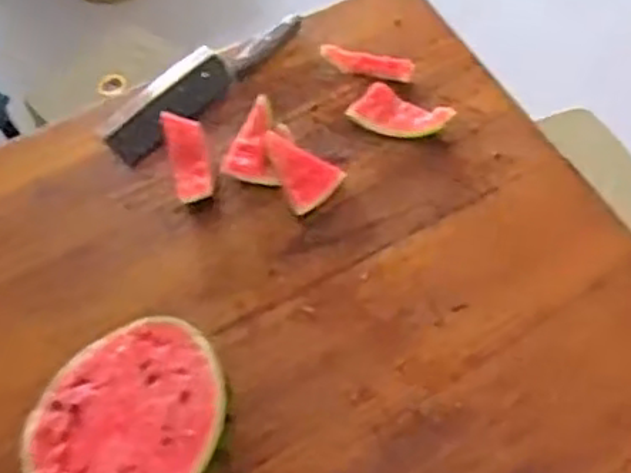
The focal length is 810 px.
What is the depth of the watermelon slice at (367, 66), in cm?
103.0
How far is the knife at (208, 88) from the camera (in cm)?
103.8
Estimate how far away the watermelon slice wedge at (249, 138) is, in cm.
97.5
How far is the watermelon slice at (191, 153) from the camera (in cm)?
96.3
